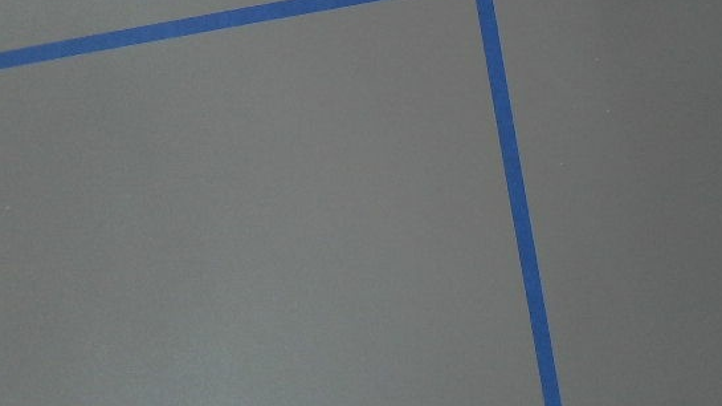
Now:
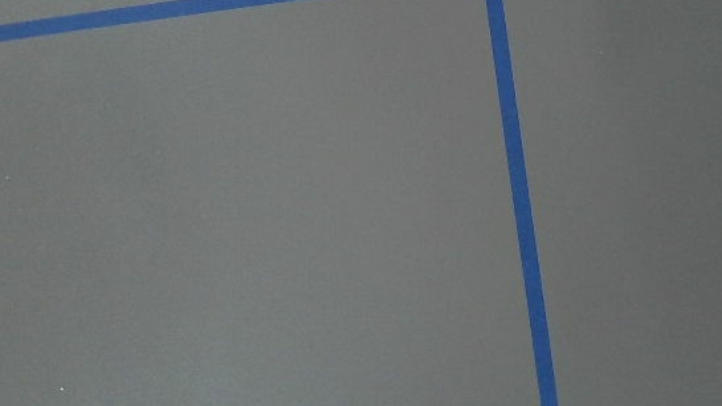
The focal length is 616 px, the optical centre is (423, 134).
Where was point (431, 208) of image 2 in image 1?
[430, 221]
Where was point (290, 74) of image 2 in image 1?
[283, 93]
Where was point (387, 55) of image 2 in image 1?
[380, 69]
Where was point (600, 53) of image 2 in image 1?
[595, 60]
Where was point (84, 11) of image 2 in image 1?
[71, 37]
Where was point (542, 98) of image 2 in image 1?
[538, 107]
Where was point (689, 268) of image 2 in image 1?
[687, 270]
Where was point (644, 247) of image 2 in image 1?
[643, 251]
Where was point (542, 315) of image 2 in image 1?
[544, 320]
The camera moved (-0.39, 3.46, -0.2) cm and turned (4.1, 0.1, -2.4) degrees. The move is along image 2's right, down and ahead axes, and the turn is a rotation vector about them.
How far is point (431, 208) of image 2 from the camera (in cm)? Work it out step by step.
In image 1: (430, 221)
Lens distortion: small
With the camera's turn undone = (430, 221) rotated by (-4.1, -0.1, 2.4) degrees = (424, 267)
Disparity in y = 267 - 208 = 59 px
Pixels from centre = 267 - 134 = 133 px
Depth = (focal length · move down - pixels from centre · move ahead) / disparity = (616 · 3.46 - 133 · (-0.2)) / 59 = (2131.36 - (-26.6)) / 59 = 2157.96 / 59 = 36.6 cm
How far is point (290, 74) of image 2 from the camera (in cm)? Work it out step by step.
In image 1: (283, 93)
Lens distortion: small
With the camera's turn undone = (283, 93) rotated by (-4.1, -0.1, 2.4) degrees = (283, 131)
Disparity in y = 131 - 74 = 57 px
Pixels from centre = 131 - 134 = -3 px
Depth = (focal length · move down - pixels from centre · move ahead) / disparity = (616 · 3.46 - (-3) · (-0.2)) / 57 = (2131.36 - 0.6) / 57 = 2130.76 / 57 = 37.4 cm
